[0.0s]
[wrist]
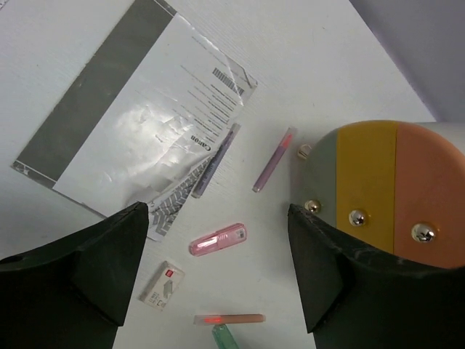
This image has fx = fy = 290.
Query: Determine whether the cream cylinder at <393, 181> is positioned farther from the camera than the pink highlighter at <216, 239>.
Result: no
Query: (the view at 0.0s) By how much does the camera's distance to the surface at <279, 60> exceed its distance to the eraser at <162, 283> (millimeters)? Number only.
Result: 72
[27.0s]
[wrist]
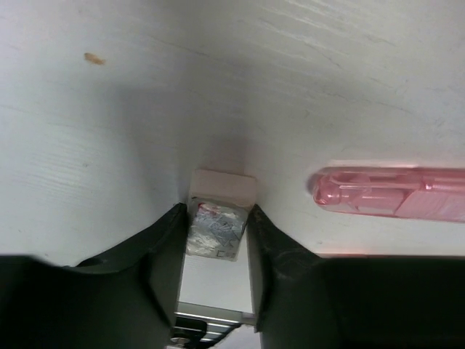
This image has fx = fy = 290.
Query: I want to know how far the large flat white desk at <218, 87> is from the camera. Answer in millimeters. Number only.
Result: 101
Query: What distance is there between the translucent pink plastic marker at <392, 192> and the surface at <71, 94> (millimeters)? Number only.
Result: 136
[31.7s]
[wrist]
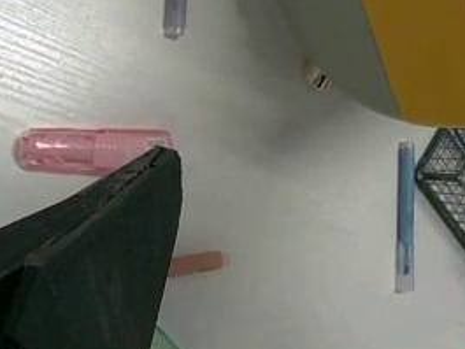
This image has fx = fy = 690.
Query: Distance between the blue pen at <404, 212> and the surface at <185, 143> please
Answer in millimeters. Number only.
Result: 204
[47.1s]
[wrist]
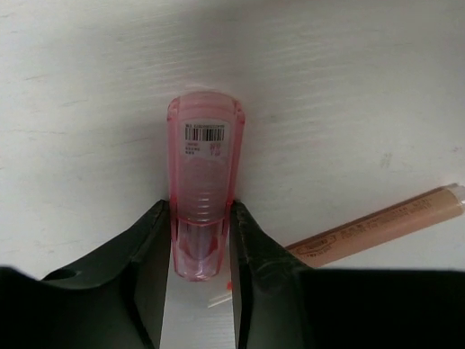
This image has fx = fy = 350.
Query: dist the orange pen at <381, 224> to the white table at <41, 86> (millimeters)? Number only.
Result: 148
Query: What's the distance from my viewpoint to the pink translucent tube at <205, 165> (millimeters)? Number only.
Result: 128
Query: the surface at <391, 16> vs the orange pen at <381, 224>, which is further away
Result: orange pen at <381, 224>
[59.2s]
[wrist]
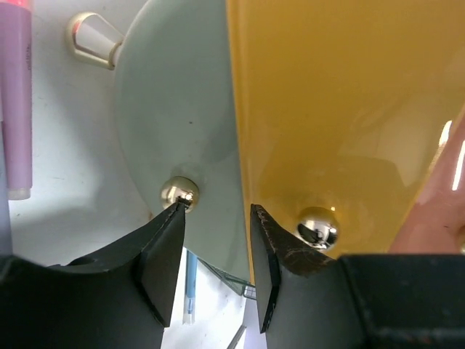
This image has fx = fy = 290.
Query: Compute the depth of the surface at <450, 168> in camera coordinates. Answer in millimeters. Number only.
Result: 112
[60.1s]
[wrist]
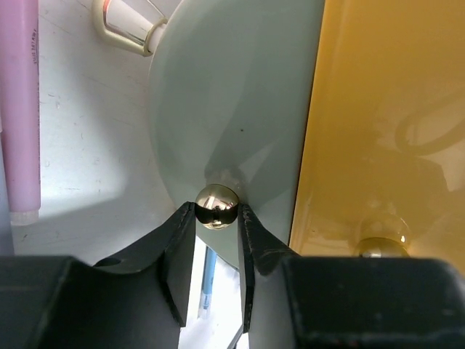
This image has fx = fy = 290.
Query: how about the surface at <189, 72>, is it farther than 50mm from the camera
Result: yes
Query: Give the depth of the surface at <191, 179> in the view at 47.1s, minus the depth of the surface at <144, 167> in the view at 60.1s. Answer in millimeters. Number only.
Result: -48
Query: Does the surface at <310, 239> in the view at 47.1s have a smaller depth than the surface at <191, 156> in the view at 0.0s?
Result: yes
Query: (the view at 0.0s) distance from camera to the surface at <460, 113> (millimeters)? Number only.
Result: 621
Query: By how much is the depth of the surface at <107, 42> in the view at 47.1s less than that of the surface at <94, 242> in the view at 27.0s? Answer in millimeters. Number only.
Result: 68
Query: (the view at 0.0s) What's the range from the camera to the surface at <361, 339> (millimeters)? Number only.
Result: 74
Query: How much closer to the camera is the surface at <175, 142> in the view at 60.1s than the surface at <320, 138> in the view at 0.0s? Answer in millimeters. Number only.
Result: 347
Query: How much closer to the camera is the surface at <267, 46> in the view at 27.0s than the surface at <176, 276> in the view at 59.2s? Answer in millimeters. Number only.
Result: 34
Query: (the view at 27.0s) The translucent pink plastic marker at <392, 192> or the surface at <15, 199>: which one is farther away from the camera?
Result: surface at <15, 199>
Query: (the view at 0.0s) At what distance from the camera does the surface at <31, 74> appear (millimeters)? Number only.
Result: 300
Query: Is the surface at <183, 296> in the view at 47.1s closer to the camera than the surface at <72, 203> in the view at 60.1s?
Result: no
